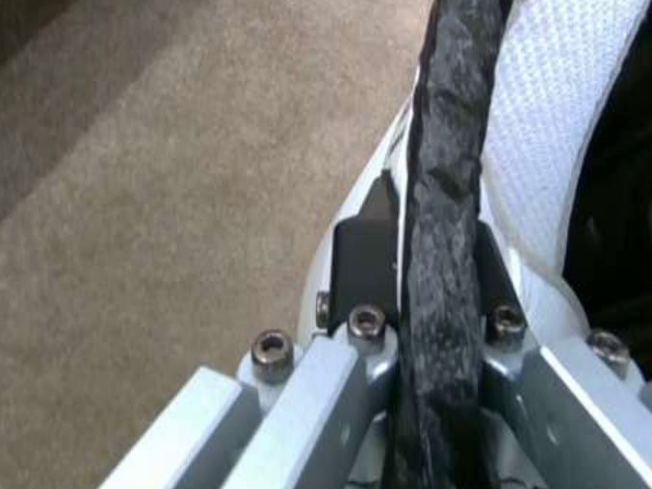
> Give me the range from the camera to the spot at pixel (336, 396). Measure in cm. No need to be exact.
8 centimetres.
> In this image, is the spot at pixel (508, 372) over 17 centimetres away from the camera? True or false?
False.
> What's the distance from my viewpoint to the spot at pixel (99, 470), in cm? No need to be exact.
42 centimetres.
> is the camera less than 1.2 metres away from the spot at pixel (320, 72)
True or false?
True.
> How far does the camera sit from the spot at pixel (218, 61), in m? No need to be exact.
0.60 metres.
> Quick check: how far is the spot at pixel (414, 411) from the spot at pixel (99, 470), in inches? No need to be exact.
16 inches.
